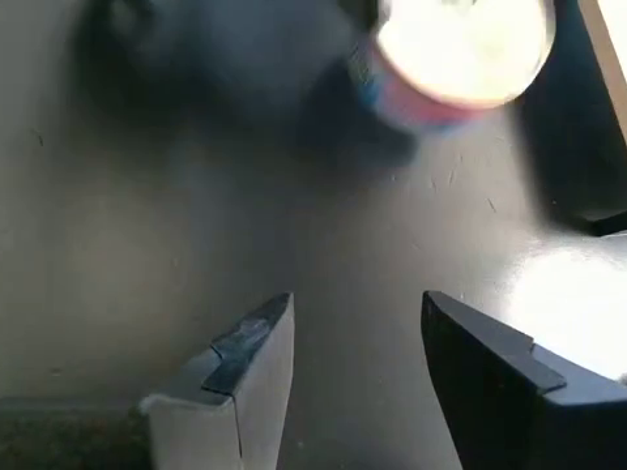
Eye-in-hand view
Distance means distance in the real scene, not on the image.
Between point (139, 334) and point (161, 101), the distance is 97 millimetres.
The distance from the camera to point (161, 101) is 182 millimetres.
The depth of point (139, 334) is 155 millimetres.
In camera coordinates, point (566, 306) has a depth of 244 millimetres.
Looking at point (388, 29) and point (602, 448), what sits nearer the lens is point (602, 448).
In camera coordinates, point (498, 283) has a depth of 228 millimetres.
